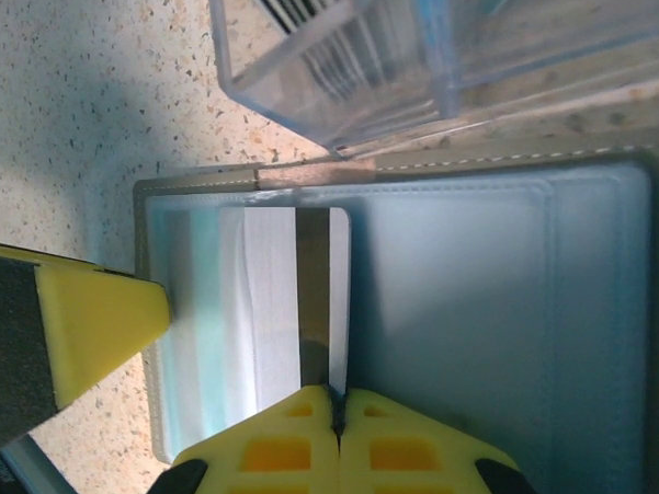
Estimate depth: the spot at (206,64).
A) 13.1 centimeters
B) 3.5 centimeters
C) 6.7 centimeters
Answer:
A) 13.1 centimeters
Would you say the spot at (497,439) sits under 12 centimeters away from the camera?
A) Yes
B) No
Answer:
A) Yes
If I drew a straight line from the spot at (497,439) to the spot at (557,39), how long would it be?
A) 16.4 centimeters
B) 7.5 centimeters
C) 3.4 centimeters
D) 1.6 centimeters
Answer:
B) 7.5 centimeters
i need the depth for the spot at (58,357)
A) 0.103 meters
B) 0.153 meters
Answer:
A) 0.103 meters
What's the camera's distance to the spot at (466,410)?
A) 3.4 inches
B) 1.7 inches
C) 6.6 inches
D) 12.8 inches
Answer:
A) 3.4 inches
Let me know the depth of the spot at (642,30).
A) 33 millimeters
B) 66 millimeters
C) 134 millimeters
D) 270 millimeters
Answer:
B) 66 millimeters
